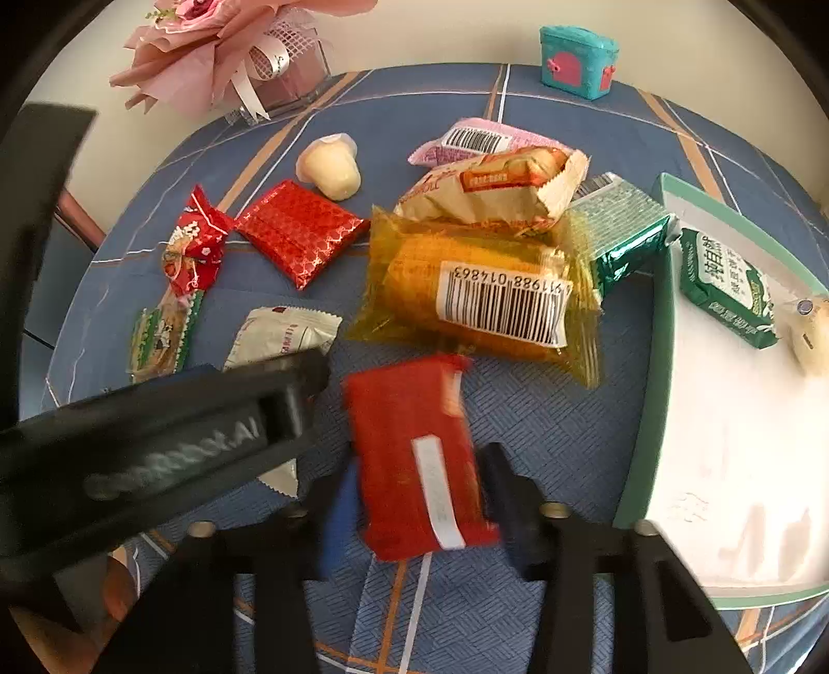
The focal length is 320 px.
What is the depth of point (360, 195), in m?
0.192
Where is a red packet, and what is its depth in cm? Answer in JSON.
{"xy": [298, 228], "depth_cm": 17.9}
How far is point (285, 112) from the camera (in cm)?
30.0
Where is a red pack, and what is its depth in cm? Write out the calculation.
Pixel: (418, 474)
Opposite edges: (360, 467), (472, 449)
Apparent span = √((472 − 360)² + (467 − 449)²) = 113 px
True span ≈ 3.9 cm
Distance from the camera = focal length × true span / apparent span = 320 × 3.9 / 113 = 11.0 cm
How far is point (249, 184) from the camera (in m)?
0.232
